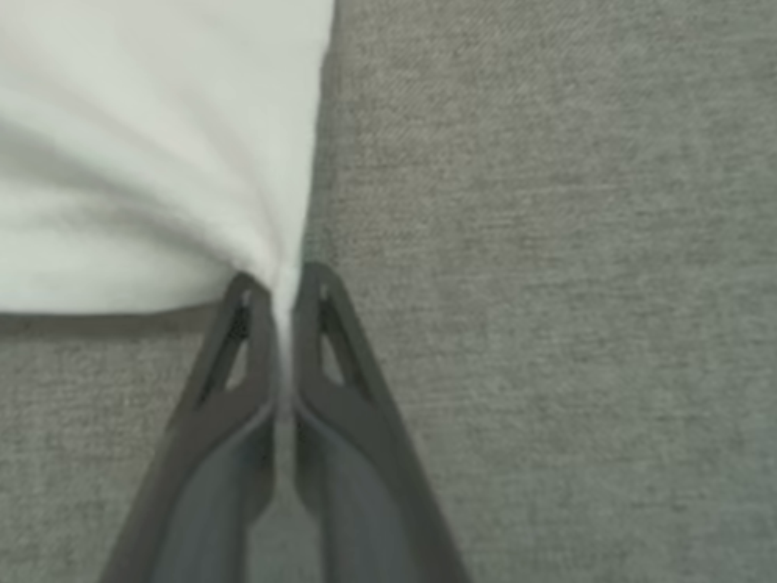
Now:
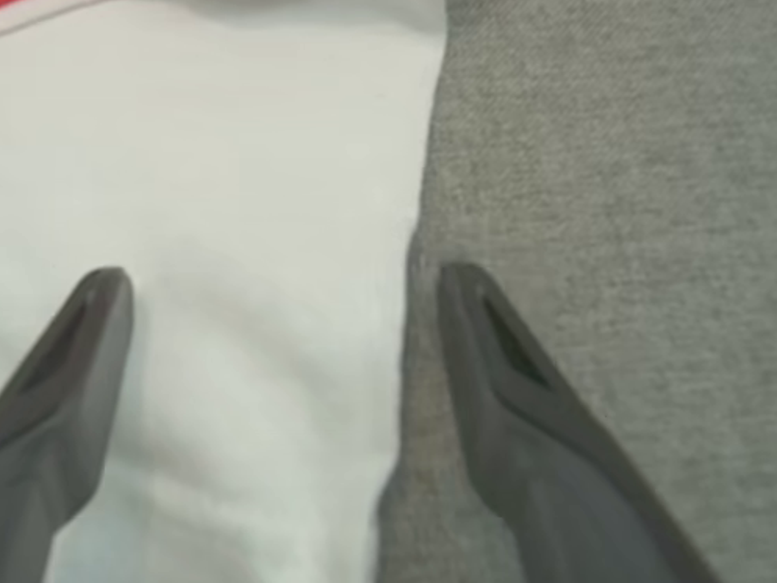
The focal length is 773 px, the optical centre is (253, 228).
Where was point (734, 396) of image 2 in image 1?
[438, 260]
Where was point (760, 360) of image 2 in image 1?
[465, 230]
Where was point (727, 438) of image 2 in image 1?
[428, 294]
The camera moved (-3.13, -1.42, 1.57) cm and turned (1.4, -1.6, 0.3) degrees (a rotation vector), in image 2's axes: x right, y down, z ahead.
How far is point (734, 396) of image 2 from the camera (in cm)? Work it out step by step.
Same point in image 1: (438, 260)
Lens distortion: small
With the camera's turn undone = (438, 260) rotated by (-1.4, 1.6, -0.3) degrees = (461, 278)
Disparity in x = 461 − 734 = -273 px
Pixels from centre = 461 − 253 = 208 px
Depth = (focal length × move right − pixels from centre × move ahead) / disparity = (773 × (-3.13) − 208 × 1.57) / (-273) = (-2419.49 − 326.56) / (-273) = -2746.05 / (-273) = 10.1 cm
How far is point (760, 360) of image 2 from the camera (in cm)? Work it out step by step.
Same point in image 1: (465, 230)
Lens distortion: small
With the camera's turn undone = (465, 230) rotated by (-1.4, 1.6, -0.3) degrees = (489, 248)
Disparity in x = 489 − 760 = -271 px
Pixels from centre = 489 − 253 = 236 px
Depth = (focal length × move right − pixels from centre × move ahead) / disparity = (773 × (-3.13) − 236 × 1.57) / (-271) = (-2419.49 − 370.52) / (-271) = -2790.01 / (-271) = 10.3 cm
